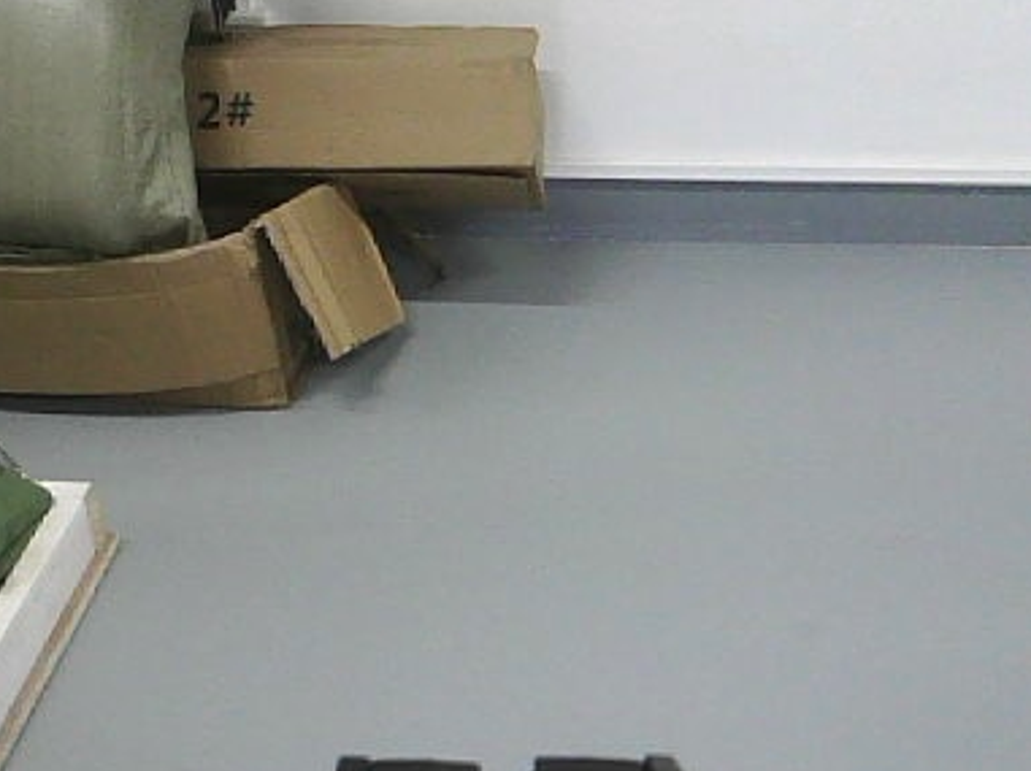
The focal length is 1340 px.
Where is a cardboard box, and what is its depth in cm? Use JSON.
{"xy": [426, 112], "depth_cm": 191.0}
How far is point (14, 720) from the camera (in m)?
1.397
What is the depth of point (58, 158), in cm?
165.1
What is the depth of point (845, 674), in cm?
144.6
